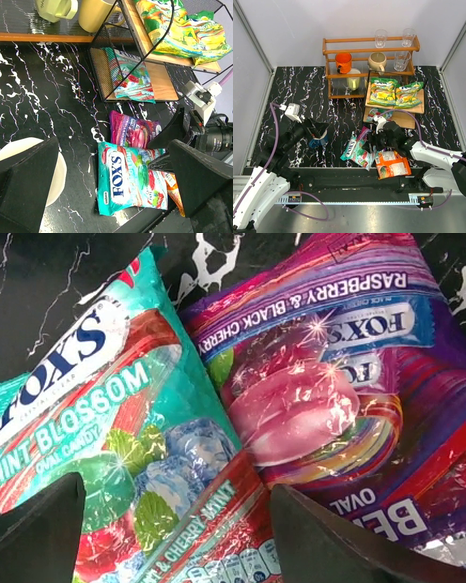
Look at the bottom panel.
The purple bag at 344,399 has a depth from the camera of 136 mm.
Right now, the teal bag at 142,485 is 15 mm from the gripper tips.
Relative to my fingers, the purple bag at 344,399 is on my right.
